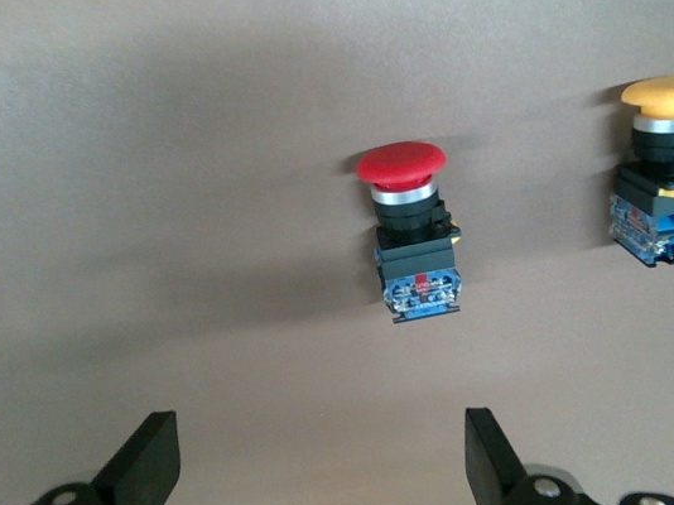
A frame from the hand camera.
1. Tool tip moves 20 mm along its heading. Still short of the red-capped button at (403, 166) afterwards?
yes
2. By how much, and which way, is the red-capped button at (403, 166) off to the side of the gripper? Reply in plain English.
Measured sideways from the fingers, the position of the red-capped button at (403, 166) is 3.2 cm to the right.
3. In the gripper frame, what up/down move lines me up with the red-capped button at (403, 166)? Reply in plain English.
The gripper's vertical error to the red-capped button at (403, 166), expressed in its own frame, is 8.6 cm up.
